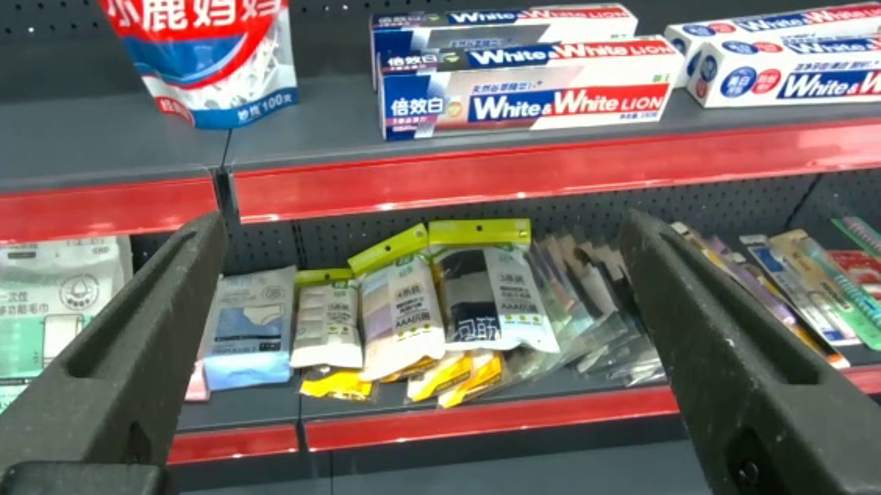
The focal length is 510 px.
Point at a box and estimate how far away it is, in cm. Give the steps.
Location: (594, 83)
Opposite edges: (380, 98), (671, 76)
Size in pixels = √((671 − 380)² + (98 − 76)²) = 292 px
Real size ≈ 22.0 cm
Distance = focal length × real size / size in pixels = 510 × 22.0 / 292 = 38.4 cm
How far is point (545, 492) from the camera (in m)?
1.001
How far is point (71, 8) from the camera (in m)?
0.581
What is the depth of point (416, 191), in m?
0.394
